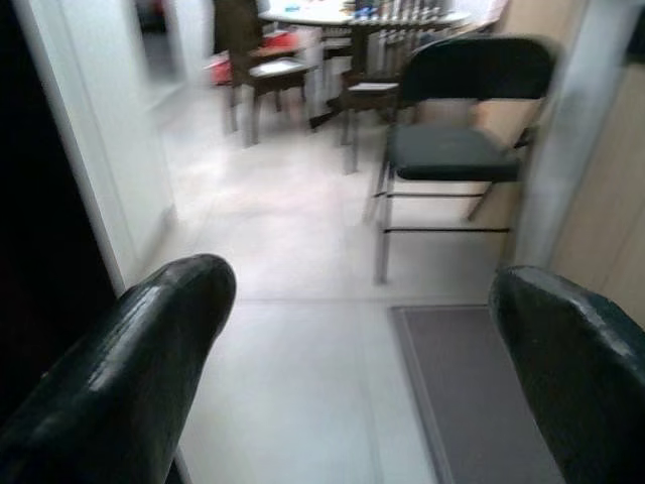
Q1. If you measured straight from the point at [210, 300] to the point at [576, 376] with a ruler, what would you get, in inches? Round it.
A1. 3 in

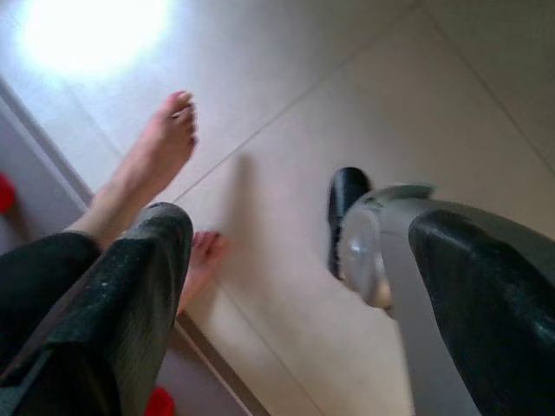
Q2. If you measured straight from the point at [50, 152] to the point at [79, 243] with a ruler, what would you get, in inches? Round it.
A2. 15 in

